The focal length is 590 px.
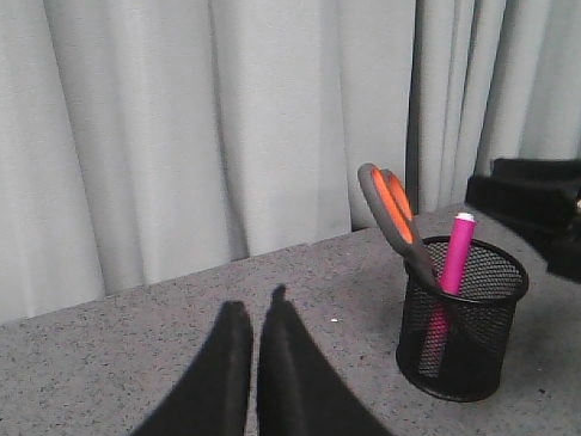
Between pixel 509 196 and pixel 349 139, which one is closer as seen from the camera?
pixel 509 196

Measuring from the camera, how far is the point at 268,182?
0.604 metres

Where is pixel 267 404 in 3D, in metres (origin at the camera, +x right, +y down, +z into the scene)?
(-0.004, 0.029, 0.094)

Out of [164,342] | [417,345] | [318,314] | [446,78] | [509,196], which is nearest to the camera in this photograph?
[509,196]

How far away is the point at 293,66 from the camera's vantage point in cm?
54.3

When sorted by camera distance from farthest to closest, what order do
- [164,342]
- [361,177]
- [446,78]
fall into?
1. [446,78]
2. [164,342]
3. [361,177]

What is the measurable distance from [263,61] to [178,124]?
0.098 meters

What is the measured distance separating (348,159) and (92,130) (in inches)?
11.71

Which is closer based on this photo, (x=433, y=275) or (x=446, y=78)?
(x=433, y=275)

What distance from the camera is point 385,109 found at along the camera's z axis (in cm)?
66.9

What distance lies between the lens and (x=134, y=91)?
1.616 feet

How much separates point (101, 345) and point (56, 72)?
23.1 centimetres

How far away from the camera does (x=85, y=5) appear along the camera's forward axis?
1.497 ft

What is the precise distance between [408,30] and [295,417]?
2.000 feet

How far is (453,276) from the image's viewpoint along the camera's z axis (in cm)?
43.7

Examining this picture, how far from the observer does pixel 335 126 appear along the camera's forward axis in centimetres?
60.5

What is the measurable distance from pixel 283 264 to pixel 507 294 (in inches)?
9.55

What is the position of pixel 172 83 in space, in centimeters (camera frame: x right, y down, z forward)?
(-10.4, -11.9, 50.8)

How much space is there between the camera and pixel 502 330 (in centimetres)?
44.4

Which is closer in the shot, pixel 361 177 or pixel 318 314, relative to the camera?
pixel 361 177

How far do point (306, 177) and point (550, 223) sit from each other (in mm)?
291

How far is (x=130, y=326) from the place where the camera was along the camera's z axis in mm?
528

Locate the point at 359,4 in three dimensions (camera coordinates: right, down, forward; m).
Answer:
(0.070, -0.217, 0.591)
